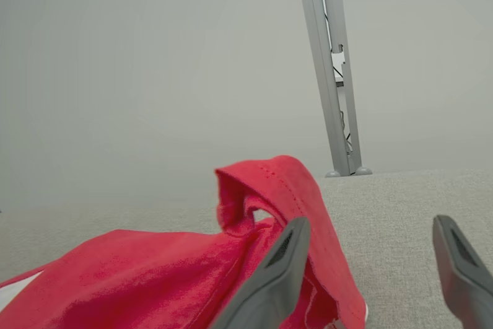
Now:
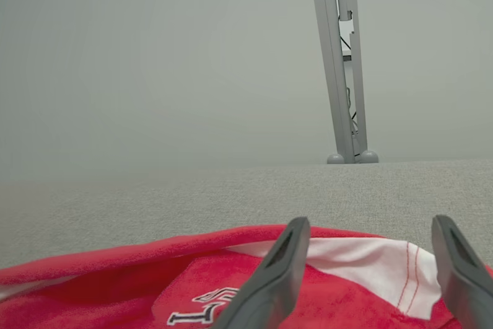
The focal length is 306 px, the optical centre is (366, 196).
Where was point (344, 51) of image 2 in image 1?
[337, 78]
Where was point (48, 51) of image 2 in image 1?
[66, 87]
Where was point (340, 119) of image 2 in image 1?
[335, 139]
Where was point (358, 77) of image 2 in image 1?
[350, 100]
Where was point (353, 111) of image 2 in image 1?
[347, 133]
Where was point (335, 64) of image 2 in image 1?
[329, 91]
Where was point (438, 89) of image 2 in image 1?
[423, 108]
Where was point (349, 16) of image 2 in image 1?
[340, 49]
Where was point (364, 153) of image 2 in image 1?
[359, 170]
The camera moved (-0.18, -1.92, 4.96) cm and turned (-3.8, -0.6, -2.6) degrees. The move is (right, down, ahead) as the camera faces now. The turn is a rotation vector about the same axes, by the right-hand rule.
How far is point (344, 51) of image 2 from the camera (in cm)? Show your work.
In image 1: (337, 78)
Lens distortion: small
With the camera's turn undone = (337, 78) rotated by (3.8, 0.6, 2.6) degrees = (345, 53)
Shift in y = 53 - 51 = 2 px, too small to triangulate
Depth by eye ≈ 55.6 cm
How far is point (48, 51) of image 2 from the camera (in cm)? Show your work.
In image 1: (66, 87)
Lens distortion: too large to triangulate
Depth by eye ≈ 56.4 cm
